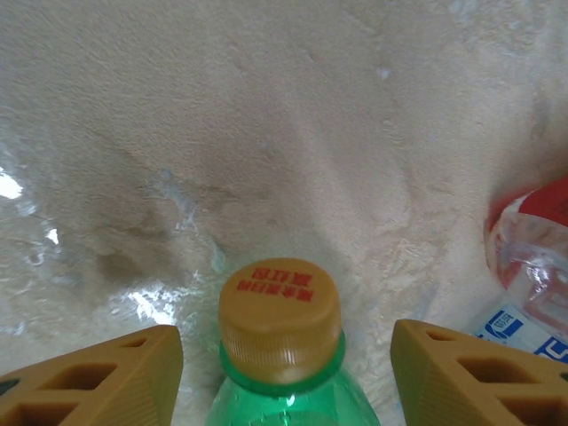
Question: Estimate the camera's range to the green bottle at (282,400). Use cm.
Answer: 8 cm.

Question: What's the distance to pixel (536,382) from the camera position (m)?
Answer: 0.06 m.

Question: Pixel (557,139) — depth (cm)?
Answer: 14 cm.

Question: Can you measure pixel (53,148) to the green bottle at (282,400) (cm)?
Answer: 8 cm.

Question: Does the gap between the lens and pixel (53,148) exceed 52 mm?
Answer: Yes.

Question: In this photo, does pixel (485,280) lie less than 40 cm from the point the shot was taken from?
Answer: Yes.

